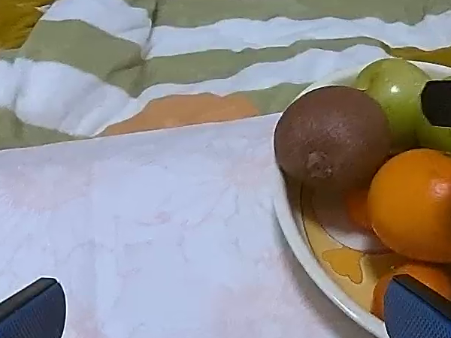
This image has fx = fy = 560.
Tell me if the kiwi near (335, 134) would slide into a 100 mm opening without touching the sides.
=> Yep.
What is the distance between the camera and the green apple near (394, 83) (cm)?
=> 28.8 cm.
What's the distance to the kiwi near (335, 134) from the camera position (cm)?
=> 24.5 cm.
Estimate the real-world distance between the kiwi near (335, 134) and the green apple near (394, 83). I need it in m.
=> 0.066 m.
